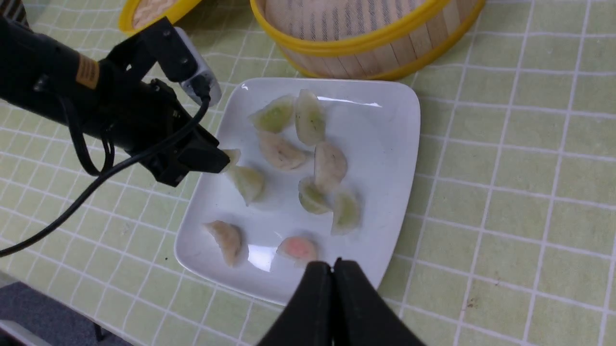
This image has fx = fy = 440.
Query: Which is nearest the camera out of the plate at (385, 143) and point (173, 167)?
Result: Point (173, 167) is in front.
